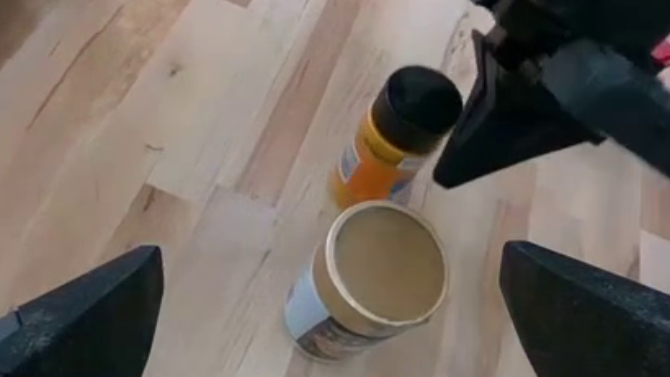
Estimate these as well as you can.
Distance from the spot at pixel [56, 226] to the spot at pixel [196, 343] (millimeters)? 114 mm
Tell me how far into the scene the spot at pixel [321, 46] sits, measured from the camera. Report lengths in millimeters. 435 mm
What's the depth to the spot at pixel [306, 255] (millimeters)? 350 mm
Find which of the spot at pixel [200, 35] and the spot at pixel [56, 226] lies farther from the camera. the spot at pixel [200, 35]
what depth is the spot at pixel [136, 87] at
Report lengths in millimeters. 371 mm
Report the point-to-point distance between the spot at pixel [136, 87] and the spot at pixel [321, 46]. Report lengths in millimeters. 154 mm
